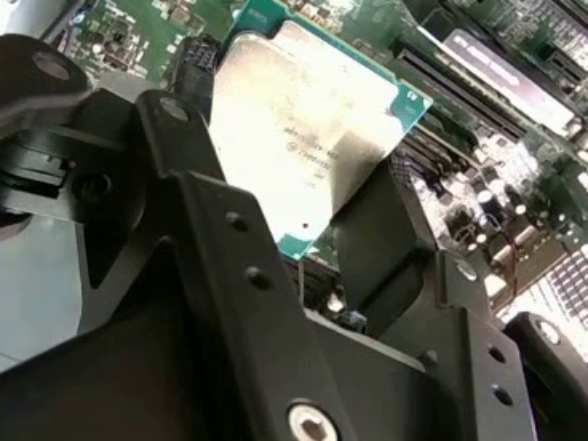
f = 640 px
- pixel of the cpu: (304,127)
